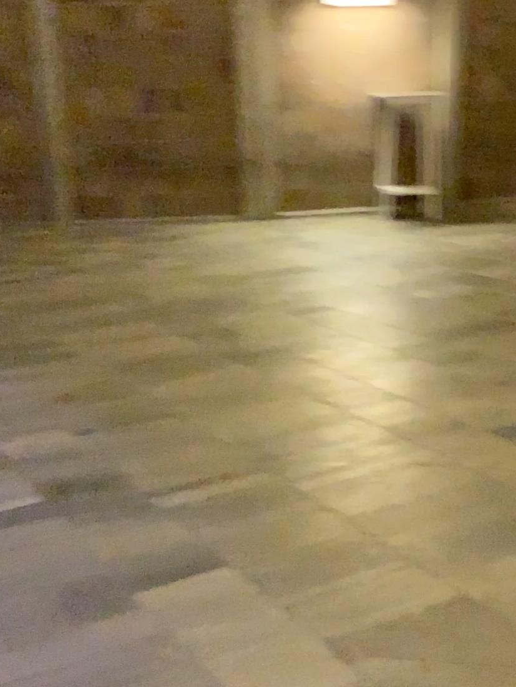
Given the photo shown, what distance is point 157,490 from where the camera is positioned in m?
3.41

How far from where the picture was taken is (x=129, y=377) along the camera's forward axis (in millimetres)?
4701

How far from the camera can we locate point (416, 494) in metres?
3.27

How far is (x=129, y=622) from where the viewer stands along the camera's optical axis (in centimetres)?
259

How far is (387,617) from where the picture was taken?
2543 mm

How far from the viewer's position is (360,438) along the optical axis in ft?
12.4

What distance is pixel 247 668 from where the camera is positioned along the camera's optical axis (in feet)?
7.71

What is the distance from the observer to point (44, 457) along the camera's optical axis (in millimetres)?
3764

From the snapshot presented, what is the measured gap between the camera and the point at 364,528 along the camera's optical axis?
3.06 metres

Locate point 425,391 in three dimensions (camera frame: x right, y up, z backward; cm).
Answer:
(72, -21, -430)

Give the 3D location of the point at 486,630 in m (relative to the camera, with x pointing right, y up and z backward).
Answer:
(0.57, -0.72, -2.45)
